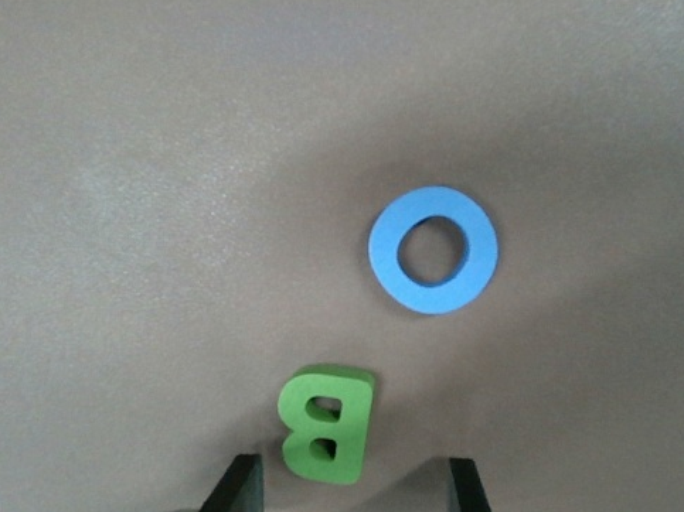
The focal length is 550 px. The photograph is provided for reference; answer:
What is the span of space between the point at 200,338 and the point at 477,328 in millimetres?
77

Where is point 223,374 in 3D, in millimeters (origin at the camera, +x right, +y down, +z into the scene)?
(-33, 33, 156)

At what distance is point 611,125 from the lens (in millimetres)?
140

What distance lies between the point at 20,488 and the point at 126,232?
8.4cm

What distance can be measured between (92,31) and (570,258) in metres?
0.14

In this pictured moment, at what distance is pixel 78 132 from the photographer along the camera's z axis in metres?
0.15

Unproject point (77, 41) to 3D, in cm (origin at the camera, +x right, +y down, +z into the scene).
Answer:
(-6.7, -5.4, 14.9)

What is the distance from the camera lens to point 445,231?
146mm

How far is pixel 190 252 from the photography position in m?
0.15

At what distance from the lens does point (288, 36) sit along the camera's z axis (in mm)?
144

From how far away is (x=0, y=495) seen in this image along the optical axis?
0.543 feet

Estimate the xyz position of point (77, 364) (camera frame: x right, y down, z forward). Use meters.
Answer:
(-0.074, 0.031, 0.159)

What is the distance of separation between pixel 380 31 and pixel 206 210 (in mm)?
65

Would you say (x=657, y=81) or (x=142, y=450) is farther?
(x=142, y=450)

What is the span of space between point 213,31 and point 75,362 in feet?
0.32

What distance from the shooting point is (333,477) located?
150mm

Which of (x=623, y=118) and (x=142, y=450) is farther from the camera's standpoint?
(x=142, y=450)

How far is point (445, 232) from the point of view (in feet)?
0.48

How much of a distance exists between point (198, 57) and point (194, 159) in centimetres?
2.6

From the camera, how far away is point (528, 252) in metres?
0.14
